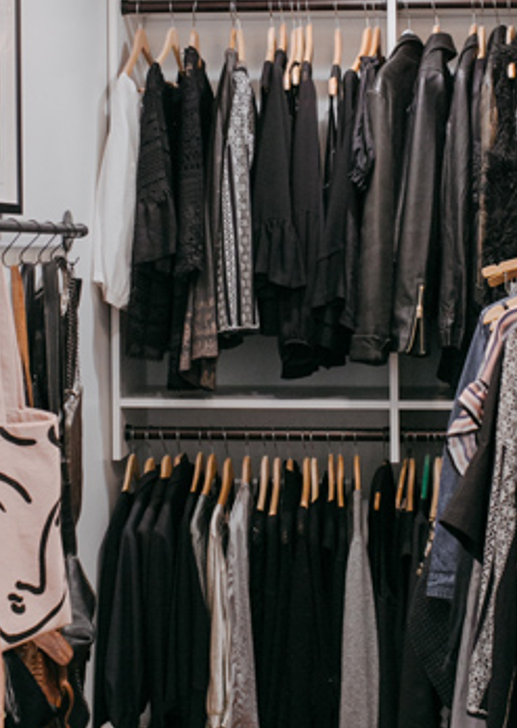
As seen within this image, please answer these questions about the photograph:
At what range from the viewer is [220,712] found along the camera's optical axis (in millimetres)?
2425

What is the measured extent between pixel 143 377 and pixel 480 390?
137 centimetres

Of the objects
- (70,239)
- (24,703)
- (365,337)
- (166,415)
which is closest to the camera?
(24,703)

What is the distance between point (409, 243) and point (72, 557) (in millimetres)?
1089

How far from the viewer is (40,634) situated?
1.59 metres

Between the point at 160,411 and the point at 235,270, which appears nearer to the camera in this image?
the point at 235,270

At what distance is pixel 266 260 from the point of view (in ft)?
8.14

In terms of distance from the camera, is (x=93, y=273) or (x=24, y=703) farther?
(x=93, y=273)

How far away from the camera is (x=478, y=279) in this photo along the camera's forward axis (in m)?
2.43

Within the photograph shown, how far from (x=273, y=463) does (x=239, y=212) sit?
28.6 inches

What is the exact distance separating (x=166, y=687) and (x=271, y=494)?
51 cm

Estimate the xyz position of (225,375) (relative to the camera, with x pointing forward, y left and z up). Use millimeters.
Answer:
(2996, 92, -33)

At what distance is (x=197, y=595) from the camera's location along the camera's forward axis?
2.46 metres

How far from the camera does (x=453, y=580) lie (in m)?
1.89

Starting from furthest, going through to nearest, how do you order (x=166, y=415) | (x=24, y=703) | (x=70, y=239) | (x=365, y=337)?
1. (x=166, y=415)
2. (x=365, y=337)
3. (x=70, y=239)
4. (x=24, y=703)

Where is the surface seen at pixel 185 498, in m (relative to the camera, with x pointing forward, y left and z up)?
(2.60, 0.18, -0.33)

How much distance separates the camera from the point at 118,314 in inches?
104

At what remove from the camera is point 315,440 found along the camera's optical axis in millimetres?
2854

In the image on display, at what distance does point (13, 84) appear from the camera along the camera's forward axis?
191 centimetres

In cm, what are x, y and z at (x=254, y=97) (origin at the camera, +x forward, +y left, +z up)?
(261, 1, 63)

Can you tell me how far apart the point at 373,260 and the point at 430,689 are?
0.95 meters

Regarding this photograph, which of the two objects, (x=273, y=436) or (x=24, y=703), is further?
(x=273, y=436)

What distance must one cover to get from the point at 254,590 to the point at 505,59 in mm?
1325
